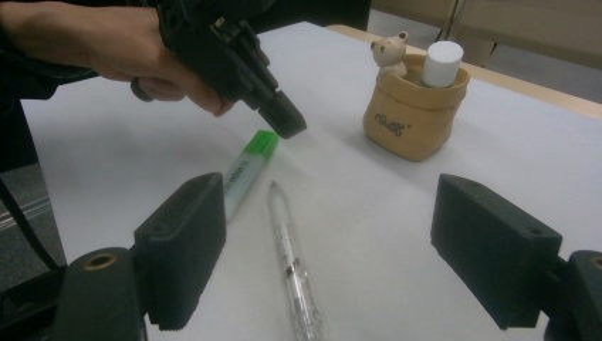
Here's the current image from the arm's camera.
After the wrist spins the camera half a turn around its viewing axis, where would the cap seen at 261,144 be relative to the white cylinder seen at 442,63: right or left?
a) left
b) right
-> b
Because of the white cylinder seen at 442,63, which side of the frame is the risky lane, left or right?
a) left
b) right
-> b
